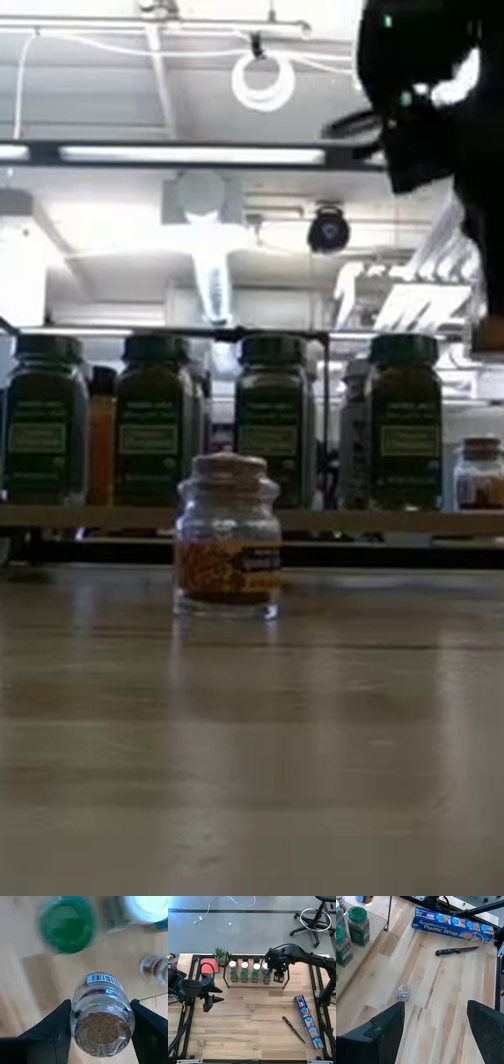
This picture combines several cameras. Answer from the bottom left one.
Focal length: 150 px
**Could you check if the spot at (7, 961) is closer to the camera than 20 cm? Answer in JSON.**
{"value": false}

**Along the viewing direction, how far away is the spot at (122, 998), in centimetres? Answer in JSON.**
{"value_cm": 9.1}

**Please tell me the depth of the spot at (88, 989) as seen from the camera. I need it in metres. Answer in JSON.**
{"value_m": 0.098}

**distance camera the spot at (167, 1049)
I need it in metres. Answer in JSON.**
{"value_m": 0.058}

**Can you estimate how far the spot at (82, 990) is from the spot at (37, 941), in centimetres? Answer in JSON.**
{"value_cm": 19.0}

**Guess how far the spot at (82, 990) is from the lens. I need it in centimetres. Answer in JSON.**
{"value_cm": 10.2}

